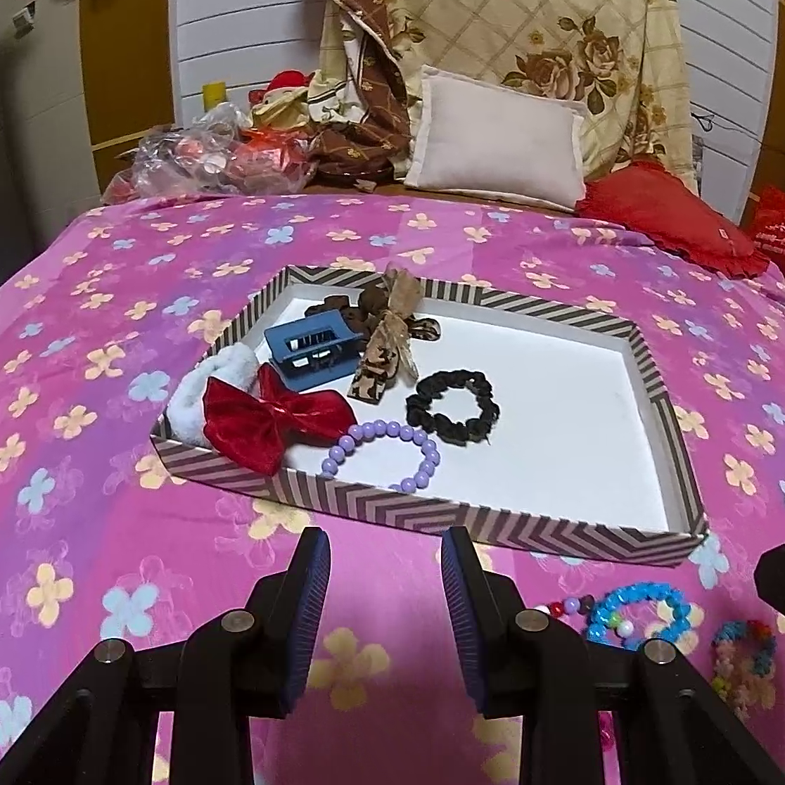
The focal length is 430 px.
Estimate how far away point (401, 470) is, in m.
0.263
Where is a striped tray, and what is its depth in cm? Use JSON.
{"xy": [295, 487], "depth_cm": 22.3}
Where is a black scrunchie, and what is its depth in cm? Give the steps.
Position in the image: (475, 430)
Opposite edges: (406, 407), (499, 407)
Apparent span = 499 − 406 = 93 px
Real span ≈ 6.3 cm
Distance = focal length × real span ÷ apparent span = 430 × 6.3 ÷ 93 = 29.1 cm
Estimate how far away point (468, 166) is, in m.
0.790
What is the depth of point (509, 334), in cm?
36.8
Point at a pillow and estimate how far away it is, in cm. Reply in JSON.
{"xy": [490, 141], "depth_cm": 78.0}
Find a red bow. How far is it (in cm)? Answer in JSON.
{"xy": [244, 427], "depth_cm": 22.0}
